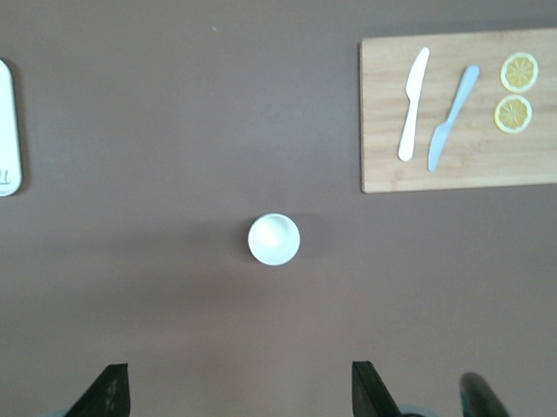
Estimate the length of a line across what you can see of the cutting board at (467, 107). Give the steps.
Real span ≈ 24.2 cm
Edges: (464, 33), (472, 187)
Span in pixels = √((472 − 464)² + (187 − 33)²) = 154 px
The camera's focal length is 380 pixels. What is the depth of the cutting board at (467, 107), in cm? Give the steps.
Distance = focal length × real span ÷ span in pixels = 380 × 24.2 ÷ 154 = 59.7 cm
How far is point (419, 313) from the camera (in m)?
0.669
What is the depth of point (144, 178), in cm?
62.9
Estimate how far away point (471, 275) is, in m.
0.659
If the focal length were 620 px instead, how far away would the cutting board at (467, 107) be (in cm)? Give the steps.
Distance = focal length × real span ÷ span in pixels = 620 × 24.2 ÷ 154 = 97.4 cm
